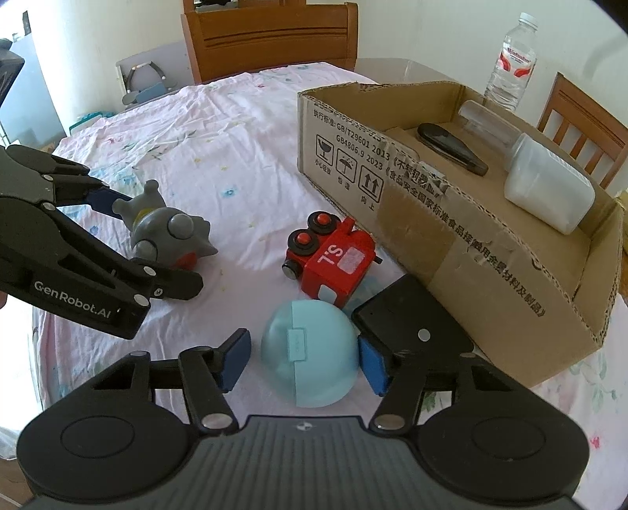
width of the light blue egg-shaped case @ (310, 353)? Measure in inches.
~1.7 in
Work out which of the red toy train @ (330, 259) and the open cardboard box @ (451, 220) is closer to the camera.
the open cardboard box
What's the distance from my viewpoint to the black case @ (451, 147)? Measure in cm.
~25.2 cm
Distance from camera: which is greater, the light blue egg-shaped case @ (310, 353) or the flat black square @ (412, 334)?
the flat black square
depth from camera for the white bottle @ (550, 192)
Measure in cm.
~18.8 cm
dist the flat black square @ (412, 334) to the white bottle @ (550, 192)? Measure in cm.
~19.4 cm
